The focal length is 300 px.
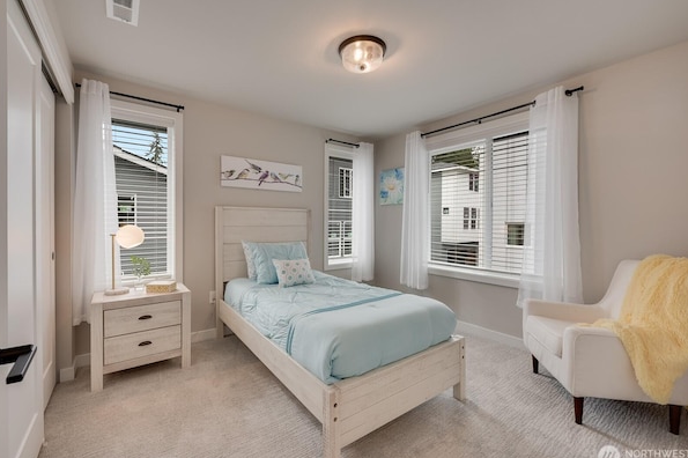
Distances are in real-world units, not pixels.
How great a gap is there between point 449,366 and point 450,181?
7.60ft

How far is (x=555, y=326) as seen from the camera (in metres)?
2.29

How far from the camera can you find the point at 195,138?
3.08 m

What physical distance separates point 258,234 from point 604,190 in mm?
3272

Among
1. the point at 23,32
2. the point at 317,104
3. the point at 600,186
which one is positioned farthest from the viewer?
the point at 317,104

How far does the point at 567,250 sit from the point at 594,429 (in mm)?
1331

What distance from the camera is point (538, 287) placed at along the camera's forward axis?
2.83 m

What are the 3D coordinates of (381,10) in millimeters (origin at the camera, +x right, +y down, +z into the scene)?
(218, -1310, 1822)

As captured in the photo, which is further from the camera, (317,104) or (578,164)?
(317,104)

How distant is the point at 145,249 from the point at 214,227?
666mm

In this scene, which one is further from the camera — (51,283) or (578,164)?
(578,164)

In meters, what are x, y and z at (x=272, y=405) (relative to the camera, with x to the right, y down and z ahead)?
(-0.49, 1.20, 2.06)

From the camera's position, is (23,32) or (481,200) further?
(481,200)

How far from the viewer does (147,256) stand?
290cm

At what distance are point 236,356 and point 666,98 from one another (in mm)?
3997

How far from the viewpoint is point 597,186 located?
2.62 meters

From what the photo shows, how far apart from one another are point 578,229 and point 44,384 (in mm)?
4090

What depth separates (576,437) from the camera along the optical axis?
72.2 inches

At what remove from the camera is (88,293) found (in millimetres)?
2364

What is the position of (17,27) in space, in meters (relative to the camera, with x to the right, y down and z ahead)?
(-1.42, -0.88, 1.26)

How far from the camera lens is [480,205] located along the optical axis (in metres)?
3.47

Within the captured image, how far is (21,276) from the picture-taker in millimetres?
1308

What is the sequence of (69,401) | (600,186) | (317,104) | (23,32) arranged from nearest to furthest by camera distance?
1. (23,32)
2. (69,401)
3. (600,186)
4. (317,104)
